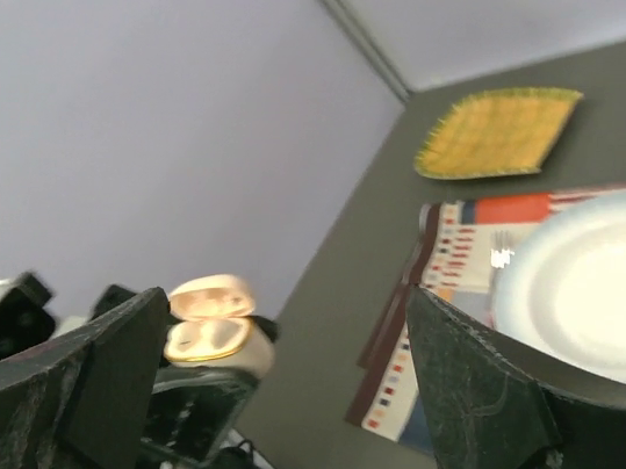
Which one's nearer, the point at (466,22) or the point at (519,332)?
The point at (519,332)

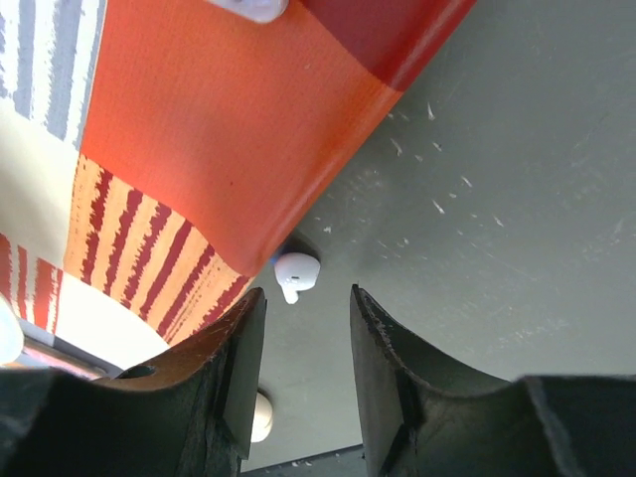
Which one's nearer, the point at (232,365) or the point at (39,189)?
The point at (232,365)

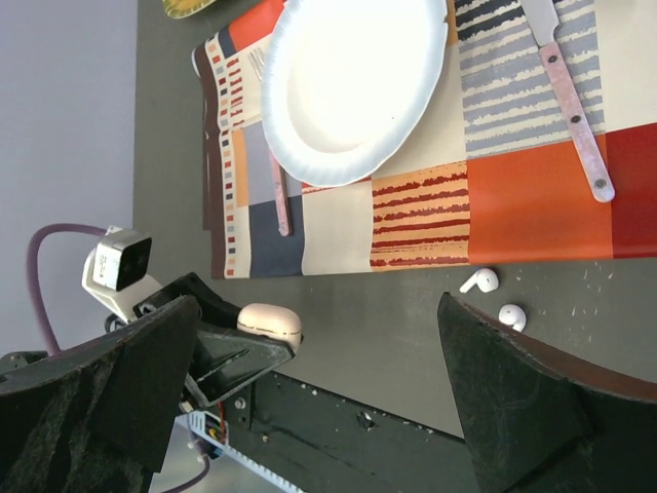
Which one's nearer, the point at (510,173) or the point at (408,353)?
The point at (510,173)

